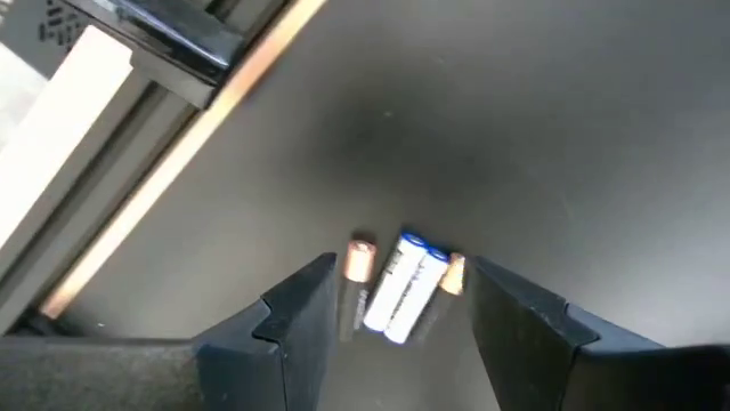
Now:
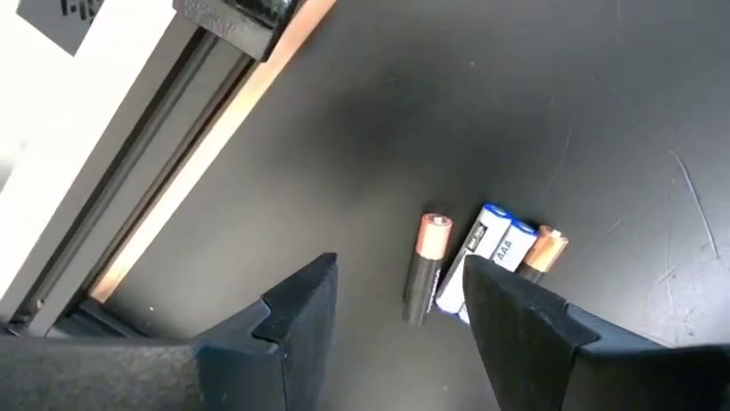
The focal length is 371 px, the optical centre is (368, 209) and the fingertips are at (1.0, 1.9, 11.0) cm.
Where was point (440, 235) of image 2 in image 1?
[365, 260]
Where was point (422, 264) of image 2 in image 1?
[350, 286]
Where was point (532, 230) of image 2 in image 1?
[444, 256]
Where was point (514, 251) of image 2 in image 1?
[429, 276]
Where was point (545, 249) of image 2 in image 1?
[456, 273]
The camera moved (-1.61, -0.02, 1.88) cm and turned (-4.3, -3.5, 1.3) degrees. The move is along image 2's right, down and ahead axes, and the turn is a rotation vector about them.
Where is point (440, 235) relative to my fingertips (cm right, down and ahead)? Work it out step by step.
In image 1: (365, 260)
Lens distortion: small
With the camera's turn undone = (365, 260) rotated by (4.3, 3.5, -1.3) degrees = (388, 232)
Disparity in x = 388 - 440 = -52 px
Pixels from centre = 388 - 368 = 20 px
Depth = (focal length * move right - pixels from centre * move ahead) / disparity = (371 * (-1.61) - 20 * 1.88) / (-52) = (-597.31 - 37.6) / (-52) = -634.91 / (-52) = 12.2 cm
Right of the camera = (x - centre x) * depth / focal length = (440 - 368) * 12.2 / 371 = 2.4 cm
Down from the camera = (y - centre y) * depth / focal length = (235 - 209) * 12.2 / 371 = 0.9 cm
Offset = (right, down, depth) - fingertips = (2.4, 0.9, 12.2) - (1.0, 1.9, 11.0) = (1.4, -1.0, 1.2) cm
Would closing now pinch that exact spot? no
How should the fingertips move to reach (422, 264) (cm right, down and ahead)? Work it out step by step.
In image 1: (350, 286)
Lens distortion: small
With the camera's turn undone = (350, 286) rotated by (4.3, 3.5, -1.3) degrees = (374, 257)
Disparity in x = 374 - 422 = -48 px
Pixels from centre = 374 - 368 = 6 px
Depth = (focal length * move right - pixels from centre * move ahead) / disparity = (371 * (-1.61) - 6 * 1.88) / (-48) = (-597.31 - 11.28) / (-48) = -608.59 / (-48) = 12.7 cm
Right of the camera = (x - centre x) * depth / focal length = (422 - 368) * 12.7 / 371 = 1.8 cm
Down from the camera = (y - centre y) * depth / focal length = (264 - 209) * 12.7 / 371 = 1.9 cm
Offset = (right, down, depth) - fingertips = (1.8, 1.9, 12.7) - (1.0, 1.9, 11.0) = (0.8, 0.0, 1.7) cm
Would closing now pinch that exact spot? no
